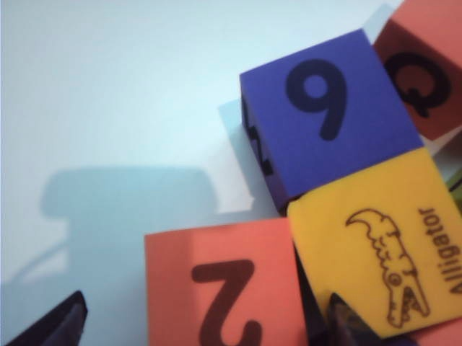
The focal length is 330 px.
(1) How far is the orange block located at column 224, row 288 laterally from where the fingertips are?
Solution: Looks like 5 mm to the right.
